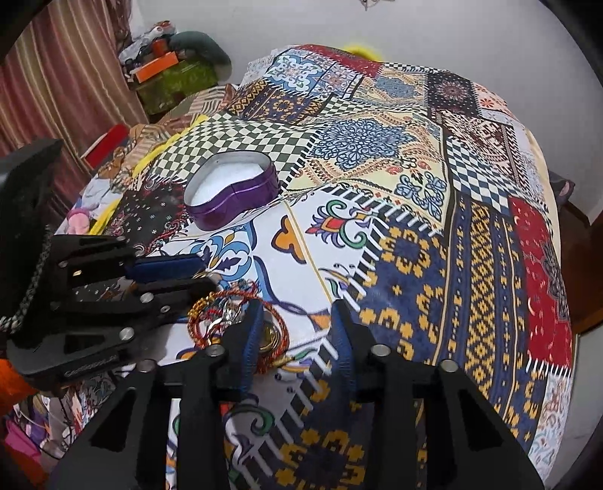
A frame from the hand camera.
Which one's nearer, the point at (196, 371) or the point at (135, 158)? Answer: the point at (196, 371)
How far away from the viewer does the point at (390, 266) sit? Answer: 14.4cm
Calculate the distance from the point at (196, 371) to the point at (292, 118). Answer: 43.2cm
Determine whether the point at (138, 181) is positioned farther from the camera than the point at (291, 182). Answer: yep
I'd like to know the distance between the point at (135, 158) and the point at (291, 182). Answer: 75.9cm
